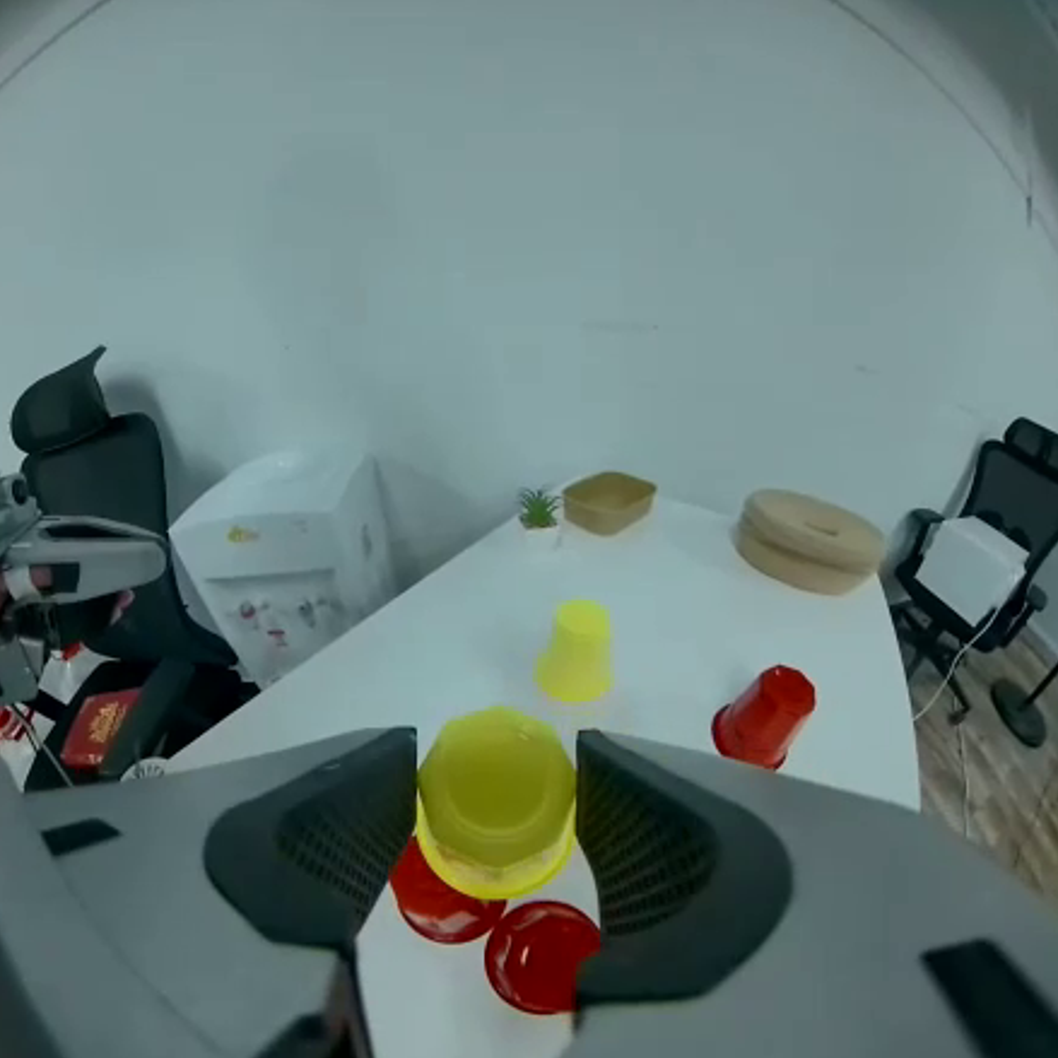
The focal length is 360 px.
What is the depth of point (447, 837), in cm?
10.1
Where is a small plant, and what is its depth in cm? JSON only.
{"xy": [538, 507], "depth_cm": 50.9}
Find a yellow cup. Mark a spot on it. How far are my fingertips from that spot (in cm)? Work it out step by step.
Where the fingertips would meet: at (481, 722), depth ≈ 10.7 cm
Yellow cup: at (577, 661), depth ≈ 30.2 cm
Forward = object depth − fingertip depth = 30.2 − 10.7 = 19.5 cm
Right of the fingertips ≈ 7.0 cm
Down from the fingertips ≈ 4.2 cm
Total distance = √(forward² + right² + down²) = √(19.5² + 7.0² + 4.2²) = 21.1 cm
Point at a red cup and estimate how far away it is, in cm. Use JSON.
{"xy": [757, 726], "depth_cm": 23.4}
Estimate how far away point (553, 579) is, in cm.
47.9
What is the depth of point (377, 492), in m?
0.754
